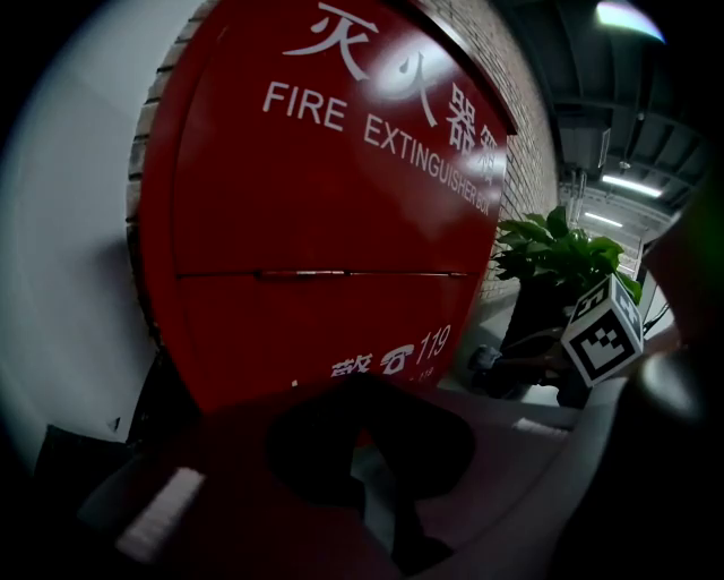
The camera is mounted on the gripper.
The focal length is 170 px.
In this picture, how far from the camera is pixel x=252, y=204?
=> Close to 63mm.
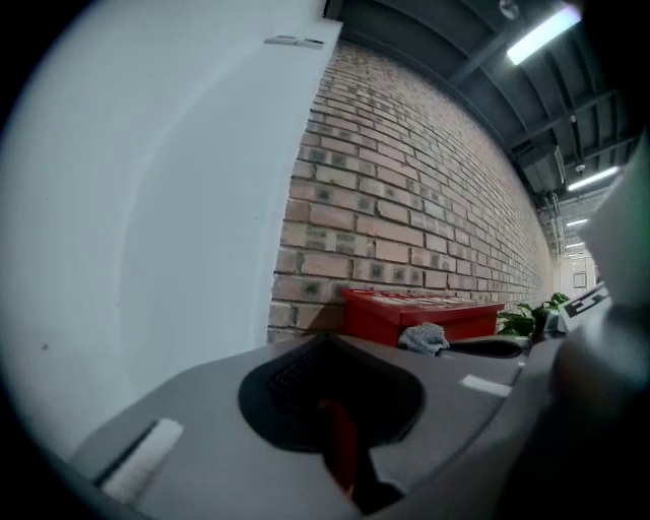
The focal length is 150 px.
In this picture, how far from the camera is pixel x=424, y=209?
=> Close to 446mm.
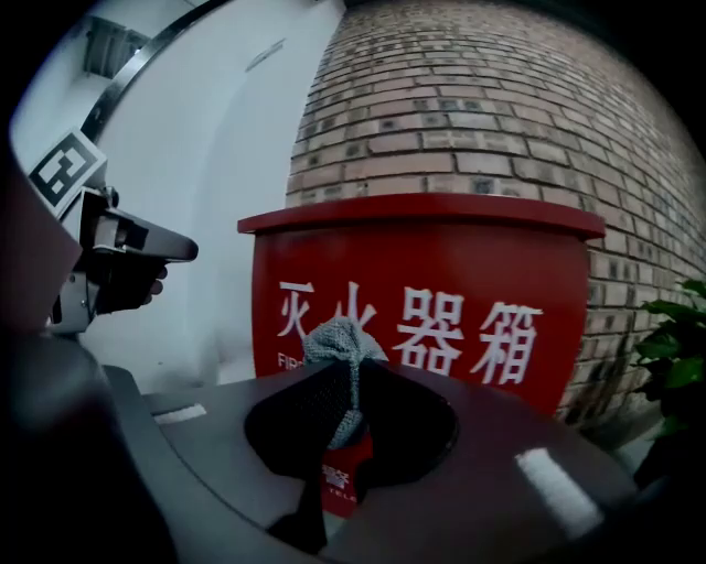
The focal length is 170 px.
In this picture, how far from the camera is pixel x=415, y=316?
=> Close to 114mm.
